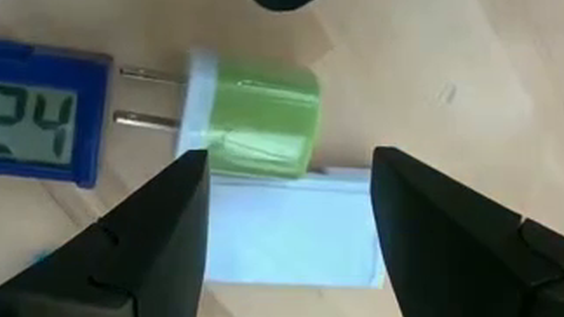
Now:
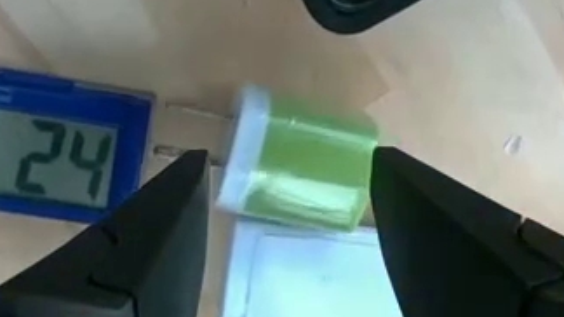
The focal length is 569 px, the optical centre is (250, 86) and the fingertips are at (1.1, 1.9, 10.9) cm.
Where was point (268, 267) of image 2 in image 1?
[225, 212]
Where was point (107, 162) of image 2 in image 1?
[69, 123]
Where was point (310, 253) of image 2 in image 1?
[262, 198]
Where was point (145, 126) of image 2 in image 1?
[103, 88]
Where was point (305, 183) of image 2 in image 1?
[254, 136]
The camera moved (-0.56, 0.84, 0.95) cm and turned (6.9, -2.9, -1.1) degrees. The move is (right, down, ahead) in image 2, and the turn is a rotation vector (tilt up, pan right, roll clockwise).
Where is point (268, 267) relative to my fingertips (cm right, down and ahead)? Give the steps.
Same point in image 1: (225, 212)
Lens distortion: small
Corrected for the turn = (225, 212) rotated by (-6.9, 2.9, 1.1) degrees = (250, 286)
Parallax in y = 286 - 267 = 19 px
Pixels from centre = 286 - 86 = 200 px
Depth = (focal length * move down - pixels from centre * move ahead) / parallax = (569 * 0.84 - 200 * 0.95) / 19 = (477.96 - 190) / 19 = 287.96 / 19 = 15.2 cm
Right of the camera = (x - centre x) * depth / focal length = (268 - 250) * 15.2 / 569 = 0.5 cm
Down from the camera = (y - centre y) * depth / focal length = (267 - 86) * 15.2 / 569 = 4.8 cm
From the fingertips = (right, down, depth) - fingertips = (0.5, 4.8, 15.2) - (1.1, 1.9, 10.9) = (-0.6, 2.9, 4.3) cm
Between the fingers? no
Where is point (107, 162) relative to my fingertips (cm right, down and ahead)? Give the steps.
Same point in image 1: (69, 123)
Lens distortion: small
Corrected for the turn = (69, 123) rotated by (-6.9, 2.9, 1.1) degrees = (97, 188)
Parallax in y = 188 - 162 = 26 px
Pixels from centre = 188 - 86 = 102 px
Depth = (focal length * move down - pixels from centre * move ahead) / parallax = (569 * 0.84 - 102 * 0.95) / 26 = (477.96 - 96.9) / 26 = 381.06 / 26 = 14.7 cm
Right of the camera = (x - centre x) * depth / focal length = (107 - 250) * 14.7 / 569 = -3.7 cm
Down from the camera = (y - centre y) * depth / focal length = (162 - 86) * 14.7 / 569 = 2.0 cm
From the fingertips = (right, down, depth) - fingertips = (-3.7, 2.0, 14.7) - (1.1, 1.9, 10.9) = (-4.8, 0.1, 3.8) cm
Between the fingers? no
